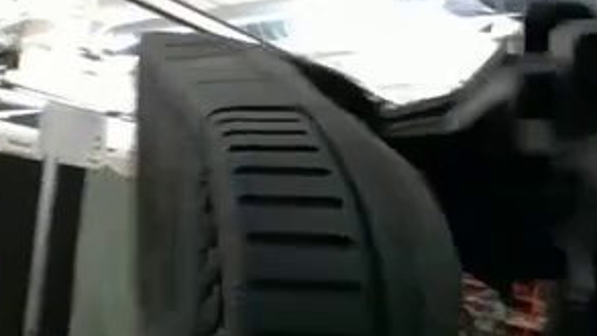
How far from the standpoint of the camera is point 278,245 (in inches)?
3.09

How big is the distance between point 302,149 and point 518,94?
0.385 feet

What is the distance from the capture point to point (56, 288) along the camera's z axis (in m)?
5.461

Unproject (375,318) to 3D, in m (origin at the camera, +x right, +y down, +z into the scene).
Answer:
(0.009, 0.017, 0.076)

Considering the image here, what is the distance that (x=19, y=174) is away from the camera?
526.0 cm

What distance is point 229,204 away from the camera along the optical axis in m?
0.081

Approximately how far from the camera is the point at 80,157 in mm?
5573

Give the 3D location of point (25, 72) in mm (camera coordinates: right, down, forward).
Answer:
(-2133, -754, 4991)

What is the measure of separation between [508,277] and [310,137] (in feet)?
0.372

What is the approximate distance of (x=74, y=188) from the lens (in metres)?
5.573

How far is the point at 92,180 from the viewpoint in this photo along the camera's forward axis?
5681mm

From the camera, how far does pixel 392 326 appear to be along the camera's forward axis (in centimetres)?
7.6

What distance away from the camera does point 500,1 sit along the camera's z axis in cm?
365.2

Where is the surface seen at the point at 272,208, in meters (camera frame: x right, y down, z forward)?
(-0.003, 0.005, 0.082)

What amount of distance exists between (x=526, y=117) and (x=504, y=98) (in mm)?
11

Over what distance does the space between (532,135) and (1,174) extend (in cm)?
556.3
